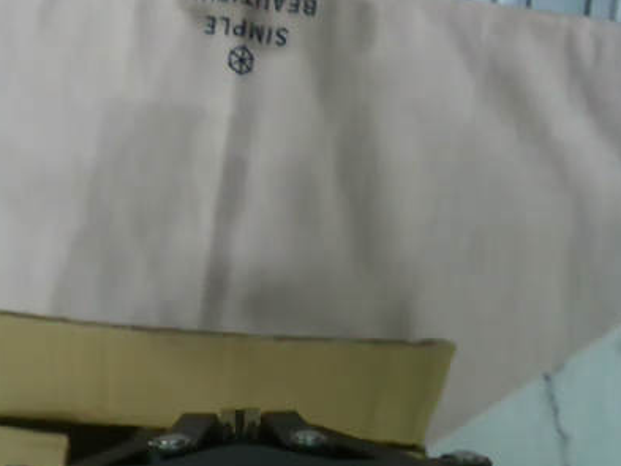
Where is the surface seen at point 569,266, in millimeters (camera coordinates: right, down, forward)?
(162, 21, 465)

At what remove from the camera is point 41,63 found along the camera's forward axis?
0.43 meters

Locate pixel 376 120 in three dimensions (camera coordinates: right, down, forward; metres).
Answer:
(0.041, -0.071, 0.453)

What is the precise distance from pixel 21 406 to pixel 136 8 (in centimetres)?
26.2

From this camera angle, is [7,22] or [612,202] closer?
[7,22]

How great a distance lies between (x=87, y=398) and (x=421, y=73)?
291 mm

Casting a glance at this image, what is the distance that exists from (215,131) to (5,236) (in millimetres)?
143

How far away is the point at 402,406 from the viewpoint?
29.3 cm

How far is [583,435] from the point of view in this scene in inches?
18.12

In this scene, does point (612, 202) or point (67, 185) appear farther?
point (612, 202)

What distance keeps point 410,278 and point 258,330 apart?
10.0 cm

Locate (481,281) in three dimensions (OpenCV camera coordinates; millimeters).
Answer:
(106, 30, 457)

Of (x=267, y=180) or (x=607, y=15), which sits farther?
(x=607, y=15)

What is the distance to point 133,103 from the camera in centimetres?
43.4

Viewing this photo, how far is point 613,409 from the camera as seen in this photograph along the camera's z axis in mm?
463

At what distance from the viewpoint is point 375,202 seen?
45.0 centimetres

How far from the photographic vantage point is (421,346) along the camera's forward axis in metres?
0.28

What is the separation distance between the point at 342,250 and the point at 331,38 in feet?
0.44

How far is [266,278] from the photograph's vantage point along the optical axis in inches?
17.30

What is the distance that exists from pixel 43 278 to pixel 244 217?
0.13 metres

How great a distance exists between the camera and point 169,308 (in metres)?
0.43
